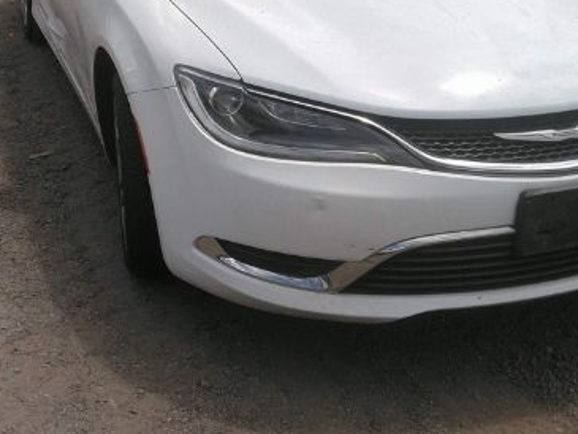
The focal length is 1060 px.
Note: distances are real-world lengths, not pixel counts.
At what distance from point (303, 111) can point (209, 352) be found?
2.85 ft

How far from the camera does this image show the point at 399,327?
3392 mm

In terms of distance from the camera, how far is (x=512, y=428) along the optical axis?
292 cm

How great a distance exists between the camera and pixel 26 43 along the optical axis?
639 cm

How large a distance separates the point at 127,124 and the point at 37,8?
2424mm

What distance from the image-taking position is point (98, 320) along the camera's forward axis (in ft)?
11.2

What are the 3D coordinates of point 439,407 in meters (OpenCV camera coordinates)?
(0.42, 0.53, 3.00)

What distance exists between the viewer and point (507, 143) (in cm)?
279

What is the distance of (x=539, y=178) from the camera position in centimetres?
279

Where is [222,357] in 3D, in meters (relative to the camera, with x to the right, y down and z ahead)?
(-0.20, 0.42, 3.23)

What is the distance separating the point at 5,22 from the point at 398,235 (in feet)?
15.8

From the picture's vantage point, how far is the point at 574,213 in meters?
2.83

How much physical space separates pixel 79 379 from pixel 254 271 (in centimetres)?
64

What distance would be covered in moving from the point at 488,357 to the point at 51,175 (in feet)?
7.04

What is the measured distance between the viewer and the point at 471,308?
2.91m

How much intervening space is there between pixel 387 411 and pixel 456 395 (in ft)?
0.71

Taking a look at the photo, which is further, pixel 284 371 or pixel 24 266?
pixel 24 266

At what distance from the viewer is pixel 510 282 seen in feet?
9.56

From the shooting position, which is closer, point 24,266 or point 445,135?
point 445,135

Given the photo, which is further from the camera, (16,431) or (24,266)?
(24,266)

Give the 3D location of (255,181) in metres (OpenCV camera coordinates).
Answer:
(-0.09, -0.09, 2.78)
